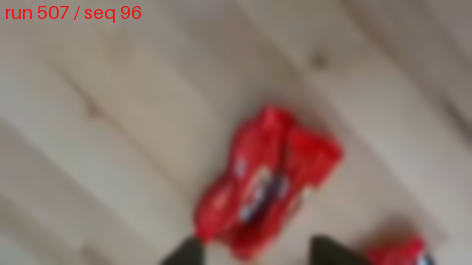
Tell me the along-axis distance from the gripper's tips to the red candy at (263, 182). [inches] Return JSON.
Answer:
{"estimate_in": 4.1}
